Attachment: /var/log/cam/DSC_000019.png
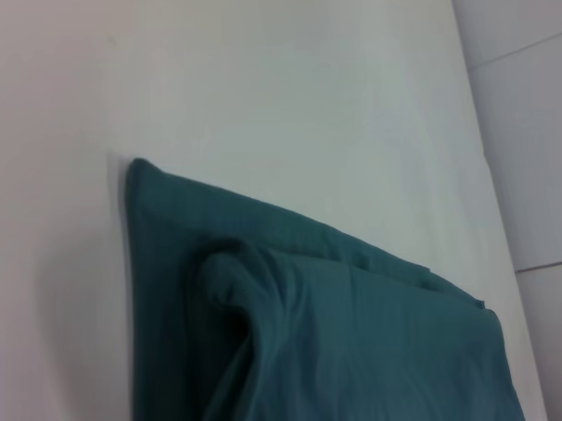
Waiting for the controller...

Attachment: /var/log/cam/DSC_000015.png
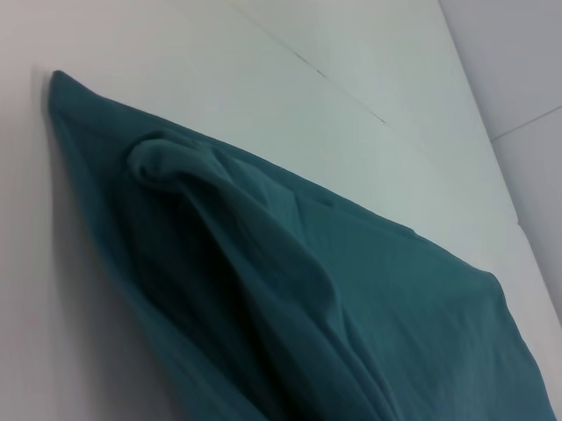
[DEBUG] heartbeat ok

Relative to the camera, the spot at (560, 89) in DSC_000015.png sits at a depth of 95.2 centimetres.
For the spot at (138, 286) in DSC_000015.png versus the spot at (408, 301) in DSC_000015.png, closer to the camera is the spot at (138, 286) in DSC_000015.png.
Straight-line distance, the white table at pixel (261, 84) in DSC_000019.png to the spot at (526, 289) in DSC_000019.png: 74.5 centimetres.
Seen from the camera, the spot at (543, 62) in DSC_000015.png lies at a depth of 98.0 centimetres.
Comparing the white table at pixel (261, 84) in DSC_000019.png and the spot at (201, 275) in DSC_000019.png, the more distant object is the white table at pixel (261, 84) in DSC_000019.png.
